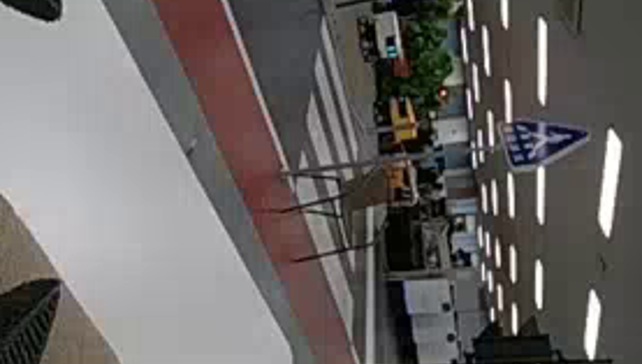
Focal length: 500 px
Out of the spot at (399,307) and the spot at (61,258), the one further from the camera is the spot at (399,307).
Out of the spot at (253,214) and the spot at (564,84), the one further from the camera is the spot at (564,84).
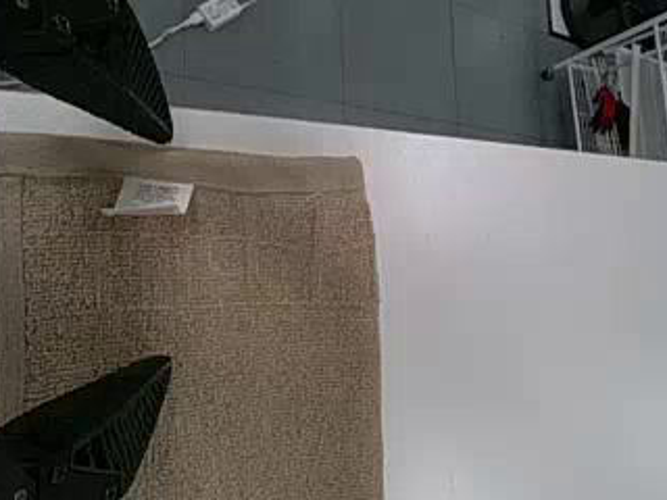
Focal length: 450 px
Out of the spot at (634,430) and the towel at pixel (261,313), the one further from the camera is the spot at (634,430).
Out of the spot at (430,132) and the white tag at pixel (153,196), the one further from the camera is the spot at (430,132).
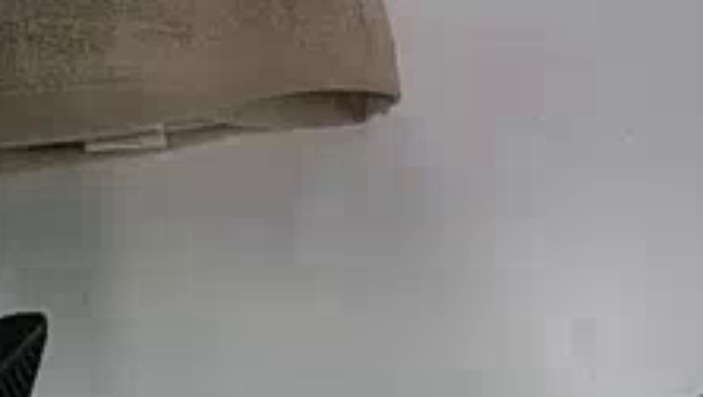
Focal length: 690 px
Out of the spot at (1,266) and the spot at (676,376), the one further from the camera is the spot at (676,376).
